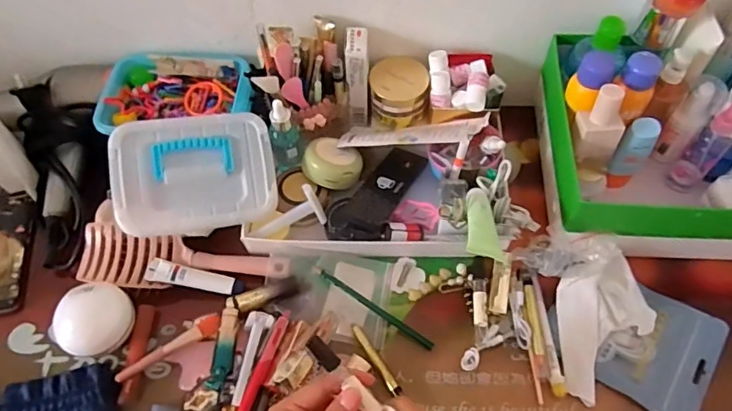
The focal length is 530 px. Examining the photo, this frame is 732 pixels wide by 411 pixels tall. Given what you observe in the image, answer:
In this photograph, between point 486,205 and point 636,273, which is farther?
point 636,273

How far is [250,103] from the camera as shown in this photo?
638 millimetres

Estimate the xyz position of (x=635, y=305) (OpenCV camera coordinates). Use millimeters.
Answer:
(287, 106, 549)

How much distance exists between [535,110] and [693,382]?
14.78 inches

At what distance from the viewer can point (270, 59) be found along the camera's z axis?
599 millimetres

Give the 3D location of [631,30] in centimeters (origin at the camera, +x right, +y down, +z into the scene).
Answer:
(30.2, -19.9, 58.7)

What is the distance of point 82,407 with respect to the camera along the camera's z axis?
1.717 feet

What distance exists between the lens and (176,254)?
23.58 inches

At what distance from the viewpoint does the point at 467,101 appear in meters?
0.615

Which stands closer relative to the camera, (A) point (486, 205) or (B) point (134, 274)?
(A) point (486, 205)

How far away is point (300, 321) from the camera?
56.3 cm

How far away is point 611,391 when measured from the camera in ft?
1.709

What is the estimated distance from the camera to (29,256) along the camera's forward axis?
2.055 feet

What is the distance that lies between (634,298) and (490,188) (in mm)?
193

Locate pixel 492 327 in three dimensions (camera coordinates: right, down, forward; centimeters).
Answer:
(13.6, 13.1, 55.9)

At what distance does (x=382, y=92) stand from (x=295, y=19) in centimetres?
13.4

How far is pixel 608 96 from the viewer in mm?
525

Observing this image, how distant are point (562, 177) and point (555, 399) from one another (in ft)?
0.756

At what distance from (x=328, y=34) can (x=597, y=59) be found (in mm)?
298

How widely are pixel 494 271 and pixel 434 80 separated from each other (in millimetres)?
235
